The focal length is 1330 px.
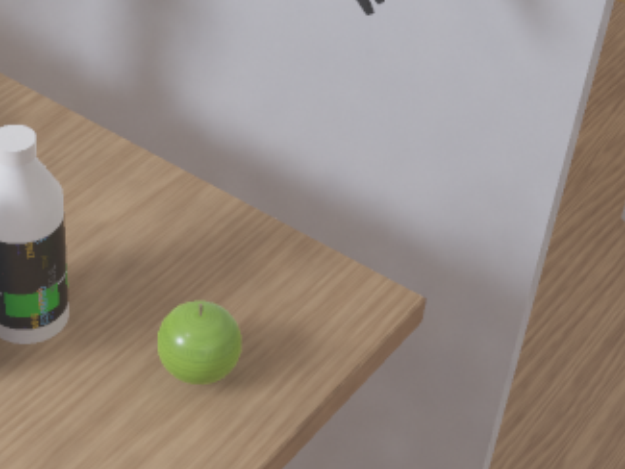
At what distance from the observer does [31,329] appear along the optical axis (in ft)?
3.176

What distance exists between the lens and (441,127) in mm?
1233

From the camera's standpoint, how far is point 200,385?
37.87 inches

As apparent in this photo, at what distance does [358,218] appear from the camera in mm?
1361

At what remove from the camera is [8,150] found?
2.875 feet
